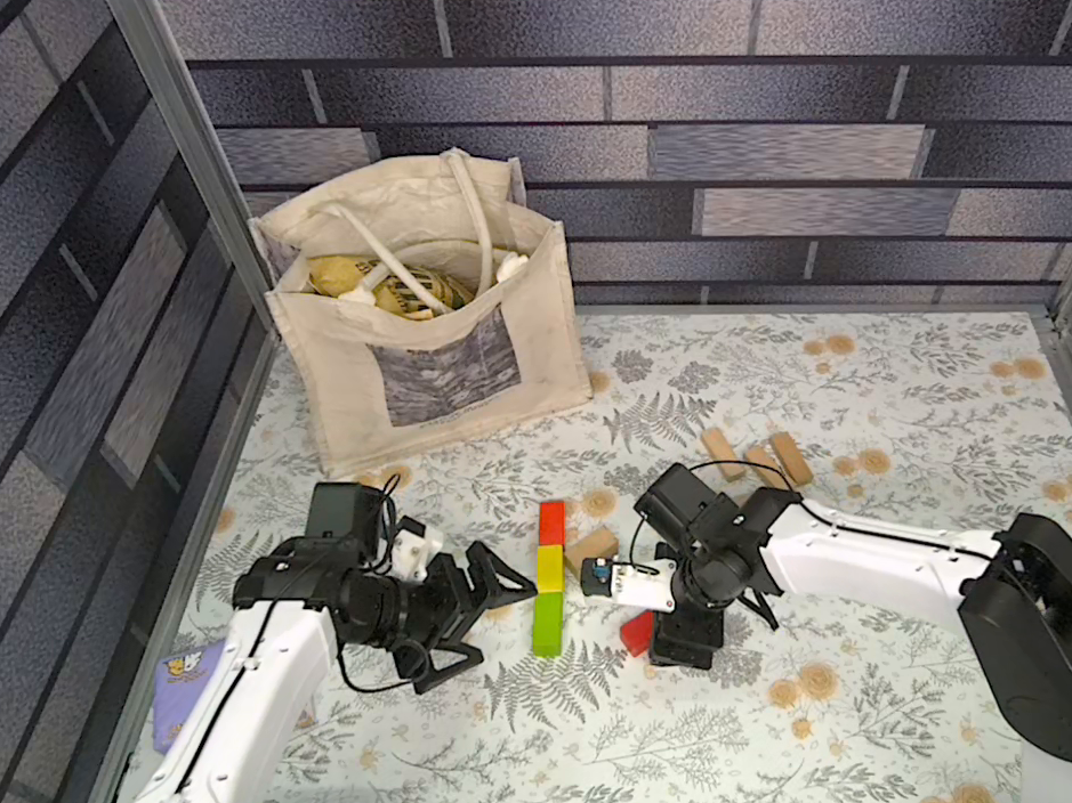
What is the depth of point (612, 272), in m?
1.227
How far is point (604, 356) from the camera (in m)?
1.184
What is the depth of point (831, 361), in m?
1.181
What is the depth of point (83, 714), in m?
0.846
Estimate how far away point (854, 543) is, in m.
0.597
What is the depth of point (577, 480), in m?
1.052
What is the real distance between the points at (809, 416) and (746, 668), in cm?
36.6
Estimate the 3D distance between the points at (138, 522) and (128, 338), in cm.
20.8
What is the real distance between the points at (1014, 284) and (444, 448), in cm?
87.2
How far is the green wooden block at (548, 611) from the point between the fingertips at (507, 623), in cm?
11.9
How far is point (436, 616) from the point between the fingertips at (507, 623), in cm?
10.3
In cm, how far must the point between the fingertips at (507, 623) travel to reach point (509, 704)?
12.3
